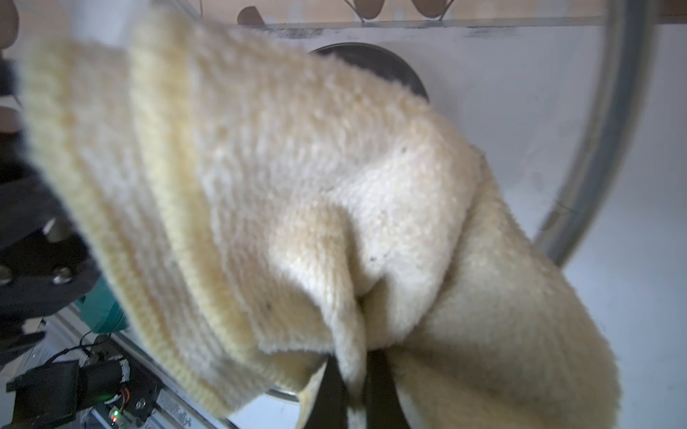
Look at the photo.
Between the spot at pixel (488, 113) and the pale yellow cloth at (297, 186), the distance is 40.8 centimeters.
The depth at the pale yellow cloth at (297, 186) is 5.4 centimeters.
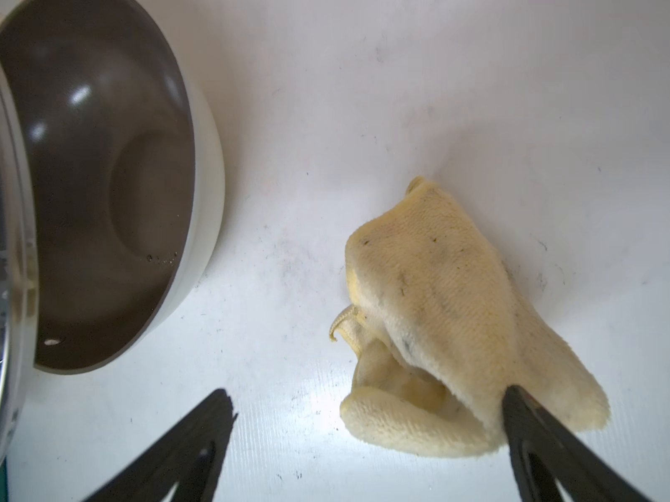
Between the spot at pixel (540, 282) and the frying pan at (105, 195), the distance is 44.4 centimeters.
The depth at the spot at pixel (581, 195) is 19.1 centimeters.
